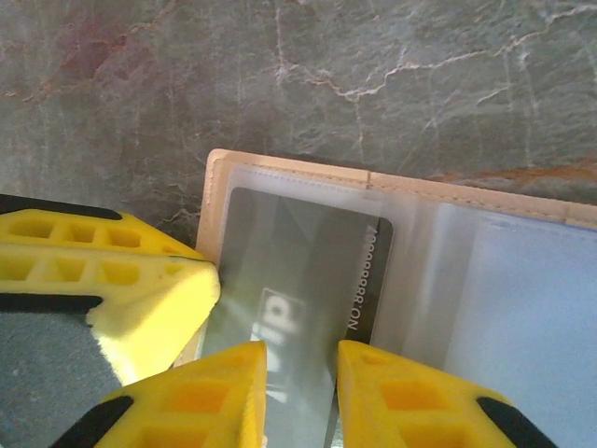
sensor-to-surface at (326,206) distance	0.10 m
depth reading for the surface at (574,243)	0.07 m
the surface at (18,345) observed depth	0.08 m
distance between the surface at (51,192) and the surface at (574,243)	0.22 m
estimated depth of the surface at (490,247)	0.08 m
estimated depth of the surface at (51,192)	0.19 m
point-to-point distance the surface at (490,247)–the surface at (402,284)	0.02 m
